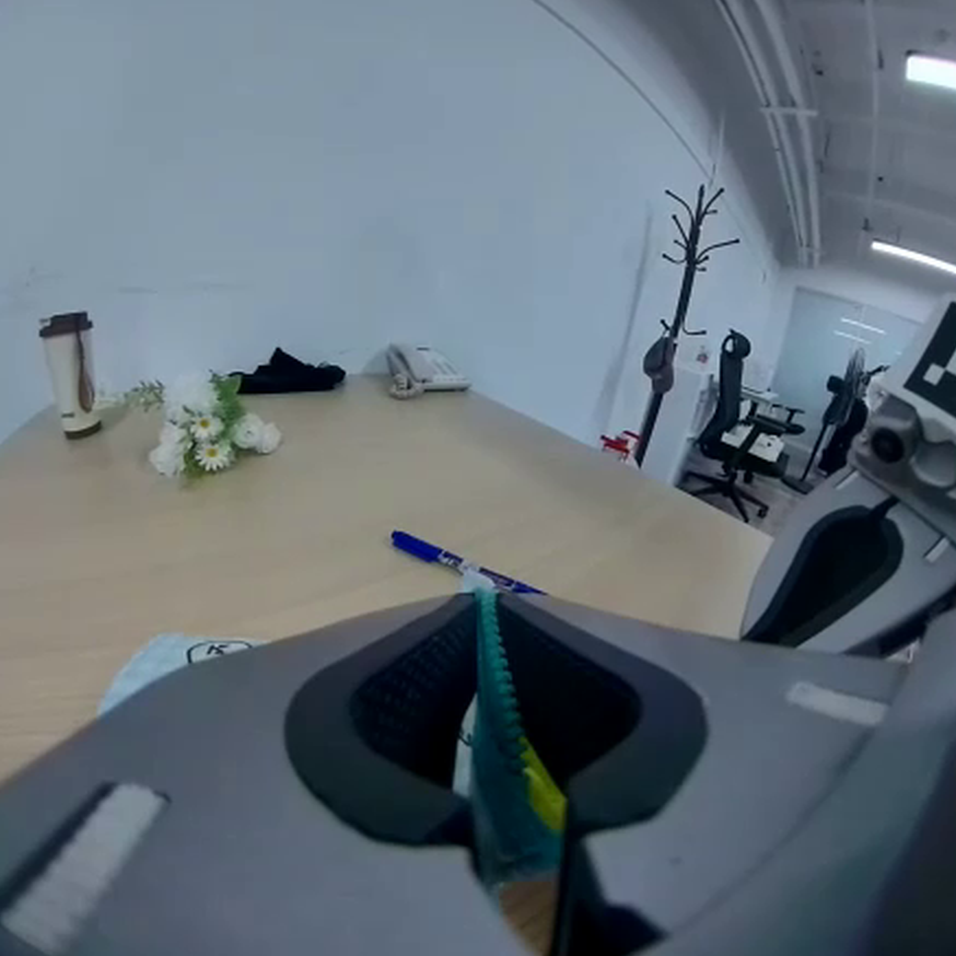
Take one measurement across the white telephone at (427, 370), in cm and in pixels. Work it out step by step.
Physical size ≈ 17.3 cm
Edges: (390, 370), (458, 370)
Apparent size = 458 - 390 = 68 px
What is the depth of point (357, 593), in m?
0.222
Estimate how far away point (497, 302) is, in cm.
103.6
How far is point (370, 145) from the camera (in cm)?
61.5
